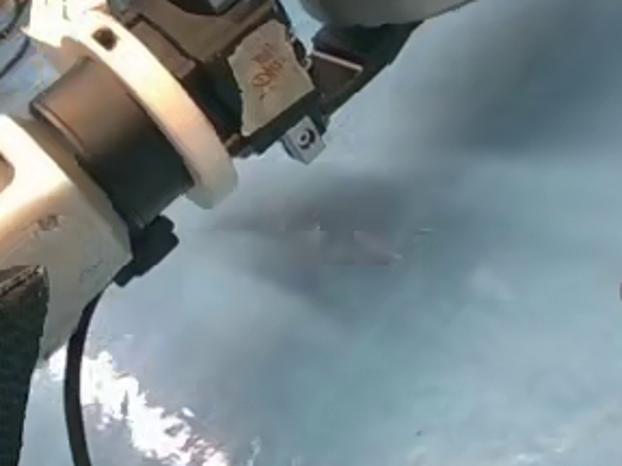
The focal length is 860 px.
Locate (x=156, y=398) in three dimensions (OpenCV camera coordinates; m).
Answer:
(-0.053, 0.057, 0.292)

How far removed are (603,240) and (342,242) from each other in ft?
0.297

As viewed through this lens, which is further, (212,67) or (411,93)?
(411,93)

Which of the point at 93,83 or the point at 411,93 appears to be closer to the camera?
the point at 93,83

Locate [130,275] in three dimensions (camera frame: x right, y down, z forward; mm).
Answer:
(-52, 12, 245)

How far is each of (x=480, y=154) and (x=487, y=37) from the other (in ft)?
0.214

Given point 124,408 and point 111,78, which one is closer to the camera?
point 111,78

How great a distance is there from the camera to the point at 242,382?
0.272 meters

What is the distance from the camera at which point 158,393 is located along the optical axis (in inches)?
11.54

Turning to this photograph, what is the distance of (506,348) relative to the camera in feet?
0.745

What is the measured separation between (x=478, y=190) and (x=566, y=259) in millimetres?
46

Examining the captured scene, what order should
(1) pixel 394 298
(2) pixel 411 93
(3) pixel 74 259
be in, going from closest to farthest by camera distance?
(3) pixel 74 259, (1) pixel 394 298, (2) pixel 411 93

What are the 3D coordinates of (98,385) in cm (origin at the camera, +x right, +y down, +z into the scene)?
(-8.0, 5.7, 31.7)

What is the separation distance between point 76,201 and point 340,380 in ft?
0.310

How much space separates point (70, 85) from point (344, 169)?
0.426 ft

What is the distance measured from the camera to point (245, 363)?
278 millimetres

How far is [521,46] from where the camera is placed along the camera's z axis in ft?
1.027

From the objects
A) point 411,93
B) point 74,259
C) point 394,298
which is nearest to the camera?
point 74,259

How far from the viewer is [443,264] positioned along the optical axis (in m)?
0.260

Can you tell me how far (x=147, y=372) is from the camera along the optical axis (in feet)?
1.000

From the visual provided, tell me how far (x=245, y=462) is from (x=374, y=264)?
75 millimetres

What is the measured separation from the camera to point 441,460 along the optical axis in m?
0.214

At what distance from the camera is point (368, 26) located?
0.242 meters
